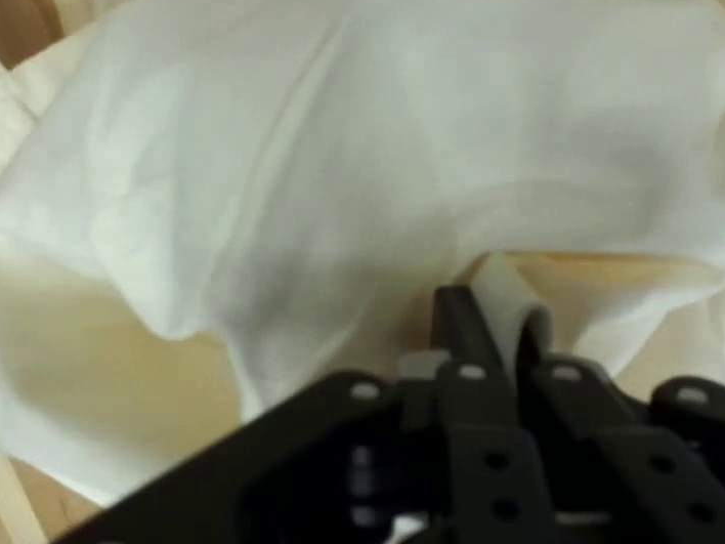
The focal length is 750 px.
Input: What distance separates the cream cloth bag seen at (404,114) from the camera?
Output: In this image, the depth of the cream cloth bag seen at (404,114) is roughly 0.160 m.
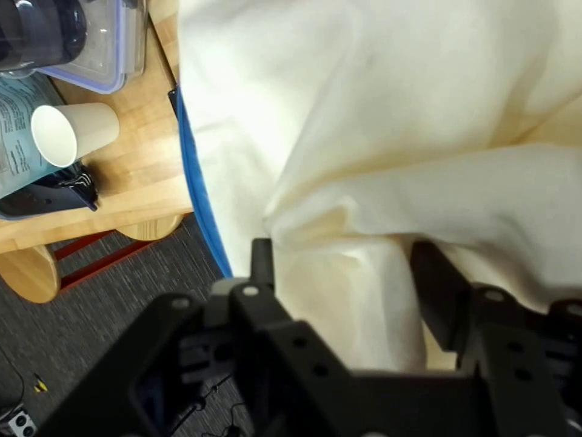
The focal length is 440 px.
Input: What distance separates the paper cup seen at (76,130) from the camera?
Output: In this image, the depth of the paper cup seen at (76,130) is roughly 0.562 m.
